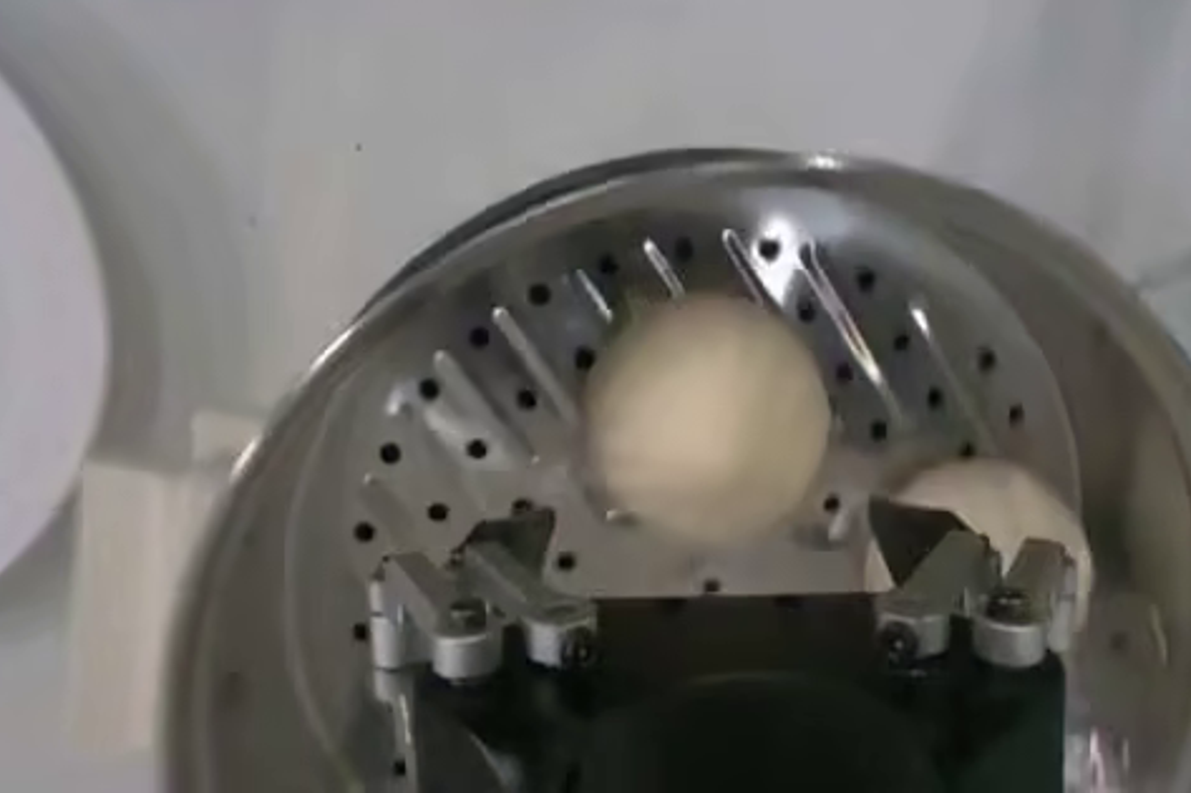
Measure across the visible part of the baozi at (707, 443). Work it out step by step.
True span ≈ 7.5 cm
Edge pixels: (707, 293), (707, 547)
Span in the image = 547 - 293 = 254 px
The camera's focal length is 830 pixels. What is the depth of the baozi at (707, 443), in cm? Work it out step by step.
Depth = focal length * true span / span in the image = 830 * 7.5 / 254 = 24.5 cm
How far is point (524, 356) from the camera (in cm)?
26.2
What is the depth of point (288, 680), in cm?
25.5
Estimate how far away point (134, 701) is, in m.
0.214
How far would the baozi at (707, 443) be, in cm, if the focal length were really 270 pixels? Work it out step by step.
Depth = focal length * true span / span in the image = 270 * 7.5 / 254 = 8.0 cm
